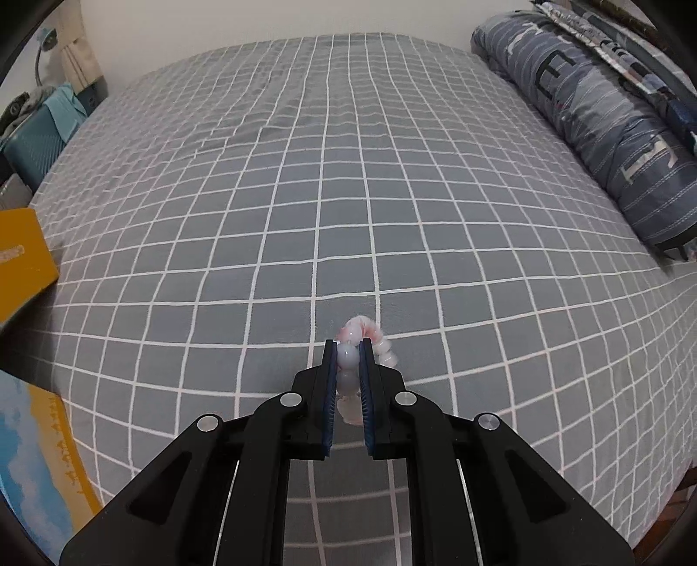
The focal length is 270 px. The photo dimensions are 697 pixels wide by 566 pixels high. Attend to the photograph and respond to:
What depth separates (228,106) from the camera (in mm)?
413

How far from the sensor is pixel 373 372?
0.293 ft

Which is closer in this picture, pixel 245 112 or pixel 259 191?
pixel 259 191

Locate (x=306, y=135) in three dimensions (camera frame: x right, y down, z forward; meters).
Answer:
(-0.058, -0.219, 0.342)

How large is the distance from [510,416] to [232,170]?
0.393 meters

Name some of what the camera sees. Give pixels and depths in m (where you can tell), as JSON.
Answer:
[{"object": "yellow box", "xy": [22, 261]}, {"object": "white grid", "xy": [349, 196], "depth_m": 0.271}, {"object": "rolled blue striped duvet", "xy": [610, 131]}, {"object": "pink bead bracelet", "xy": [373, 335]}]

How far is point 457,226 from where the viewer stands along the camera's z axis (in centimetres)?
25.3

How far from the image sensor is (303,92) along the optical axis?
1.408 feet

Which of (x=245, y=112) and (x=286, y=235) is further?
(x=245, y=112)

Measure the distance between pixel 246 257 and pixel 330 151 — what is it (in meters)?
0.189

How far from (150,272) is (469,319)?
0.976 feet

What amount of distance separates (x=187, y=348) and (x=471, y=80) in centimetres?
81.7

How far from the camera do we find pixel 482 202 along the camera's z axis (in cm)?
27.8

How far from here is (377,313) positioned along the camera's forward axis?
0.656ft

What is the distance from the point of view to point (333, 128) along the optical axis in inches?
13.99

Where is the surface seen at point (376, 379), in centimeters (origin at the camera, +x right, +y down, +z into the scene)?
(1.0, 3.1, 8.6)

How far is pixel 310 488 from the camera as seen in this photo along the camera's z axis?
0.133 metres

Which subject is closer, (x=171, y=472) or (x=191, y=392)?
(x=171, y=472)
